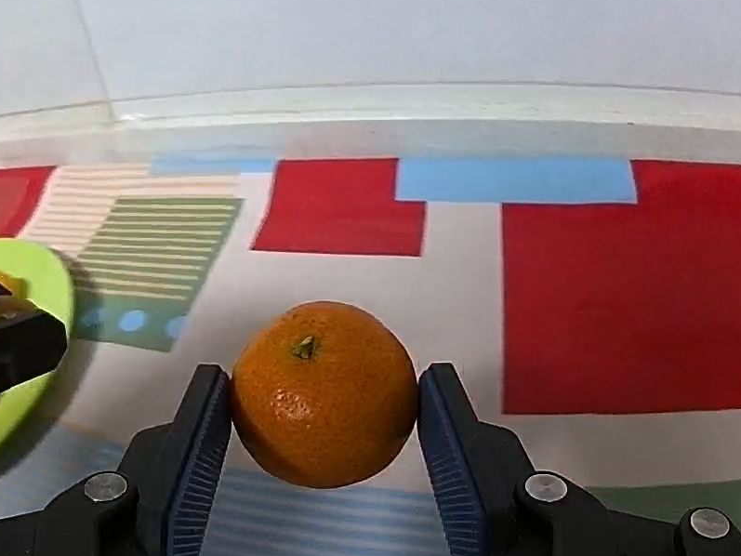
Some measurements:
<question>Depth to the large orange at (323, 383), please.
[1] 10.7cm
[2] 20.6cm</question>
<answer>[1] 10.7cm</answer>
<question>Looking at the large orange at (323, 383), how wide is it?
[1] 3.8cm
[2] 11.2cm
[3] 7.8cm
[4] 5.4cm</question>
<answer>[1] 3.8cm</answer>
